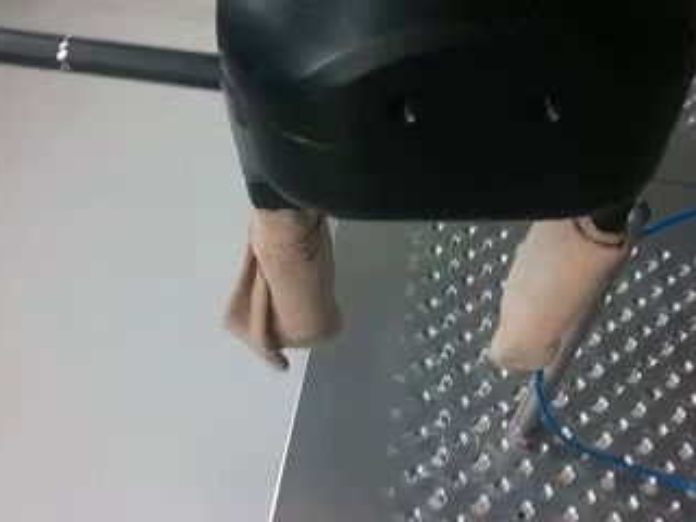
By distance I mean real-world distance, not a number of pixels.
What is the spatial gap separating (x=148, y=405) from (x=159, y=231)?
0.118 metres

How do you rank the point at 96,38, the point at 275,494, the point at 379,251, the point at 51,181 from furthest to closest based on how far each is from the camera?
the point at 96,38
the point at 51,181
the point at 379,251
the point at 275,494

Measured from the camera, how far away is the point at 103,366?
0.344 m

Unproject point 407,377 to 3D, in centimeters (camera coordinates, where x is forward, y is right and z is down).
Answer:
(34.2, 3.1, 6.1)

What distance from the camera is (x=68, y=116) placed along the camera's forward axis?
47.4 cm

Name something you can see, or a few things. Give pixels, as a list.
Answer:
- post (557,364)

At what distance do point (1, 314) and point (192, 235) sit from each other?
0.109 meters

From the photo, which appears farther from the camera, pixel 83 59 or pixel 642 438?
pixel 83 59

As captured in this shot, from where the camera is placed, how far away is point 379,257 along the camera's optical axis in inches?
15.59

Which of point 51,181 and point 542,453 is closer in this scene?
point 542,453

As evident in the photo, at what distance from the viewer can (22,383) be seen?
33.7cm

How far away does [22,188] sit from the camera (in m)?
0.427

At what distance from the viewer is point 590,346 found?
35.7cm

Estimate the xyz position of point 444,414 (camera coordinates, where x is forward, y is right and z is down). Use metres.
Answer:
(0.330, 0.049, 0.078)

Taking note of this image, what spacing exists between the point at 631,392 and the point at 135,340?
263mm

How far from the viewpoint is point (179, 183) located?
434 millimetres

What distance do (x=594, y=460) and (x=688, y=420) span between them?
0.058 meters

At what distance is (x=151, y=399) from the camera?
33.2 cm
